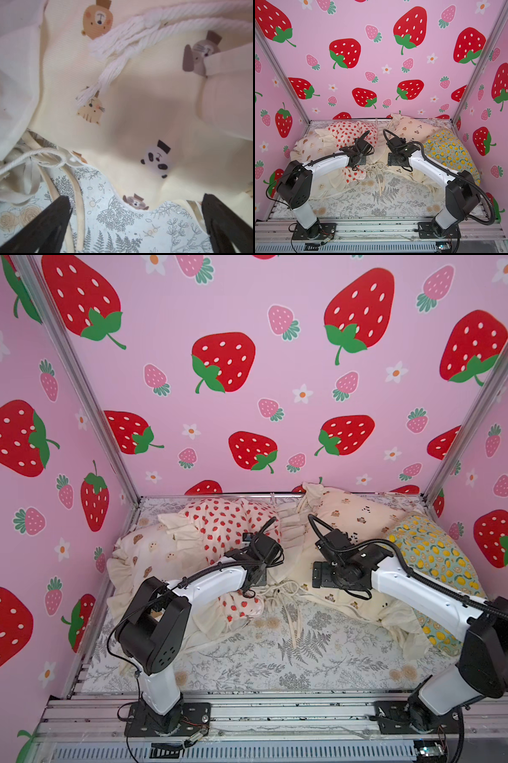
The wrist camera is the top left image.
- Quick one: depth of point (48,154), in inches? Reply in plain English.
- In camera coordinates, point (48,154) has a depth of 8.0 in.
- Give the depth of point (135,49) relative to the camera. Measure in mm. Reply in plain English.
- The range from the camera to point (135,49) is 117 mm.
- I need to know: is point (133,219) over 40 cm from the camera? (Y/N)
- N.
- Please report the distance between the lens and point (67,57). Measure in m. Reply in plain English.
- From where the picture was taken, point (67,57) is about 0.139 m away.
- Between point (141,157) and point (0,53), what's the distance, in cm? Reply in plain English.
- Between point (141,157) and point (0,53), the distance is 16.8 cm.
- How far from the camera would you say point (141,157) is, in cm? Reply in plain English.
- In camera coordinates, point (141,157) has a depth of 14.3 cm.
